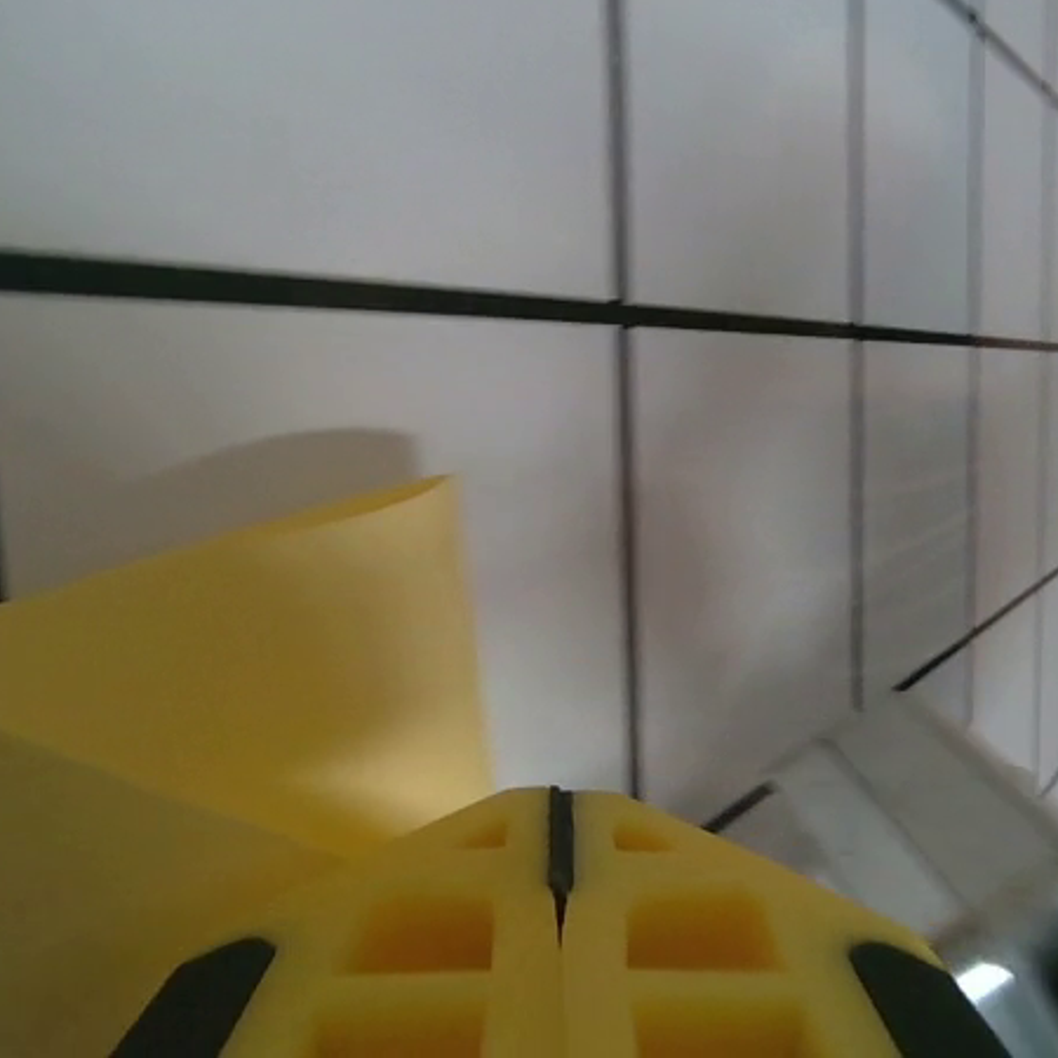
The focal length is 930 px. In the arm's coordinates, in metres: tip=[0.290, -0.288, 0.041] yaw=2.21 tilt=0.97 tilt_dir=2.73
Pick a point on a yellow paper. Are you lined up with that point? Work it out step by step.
Yellow paper: at (273, 675)
Spot straight below the gripper: (361, 773)
Offset right in the image ≈ -0.012 m
Offset up in the image ≈ 0.014 m
Image right, in the arm's axes = (cos(yaw), sin(yaw)) = (cos(2.21), sin(2.21)) = (-0.597, 0.803)
Image up, in the arm's axes = (-sin(yaw), cos(yaw)) = (-0.803, -0.597)
Move = offset right × image right + offset up × image up = -0.012 × (-0.597, 0.803) + 0.014 × (-0.803, -0.597) = (-0.004, -0.018) m
Target = tip + move = (0.290, -0.288) + (-0.004, -0.018) = (0.286, -0.306) m
Distance to move = √((-0.004)² + (-0.018)²) = 0.018 m
Lined up (within 0.02 m)? 0.018 < 0.02, so yes
